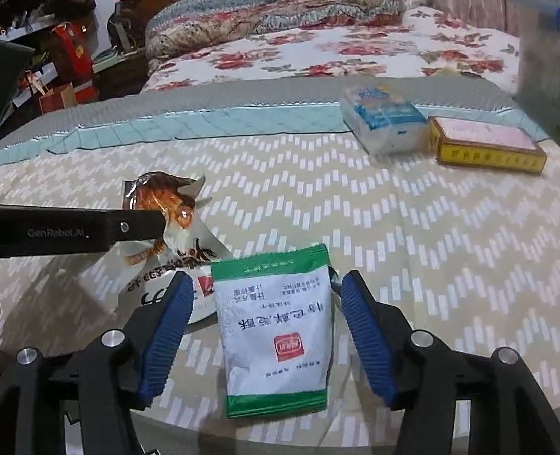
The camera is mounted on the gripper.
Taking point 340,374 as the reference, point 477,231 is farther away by 5.1 centimeters.
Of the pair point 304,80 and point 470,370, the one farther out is point 304,80.
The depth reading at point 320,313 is 14.9 centimeters.
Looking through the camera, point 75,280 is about 19.0 centimeters away.
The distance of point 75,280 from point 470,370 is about 23.5 centimeters.
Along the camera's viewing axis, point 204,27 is 117.1 centimeters out.
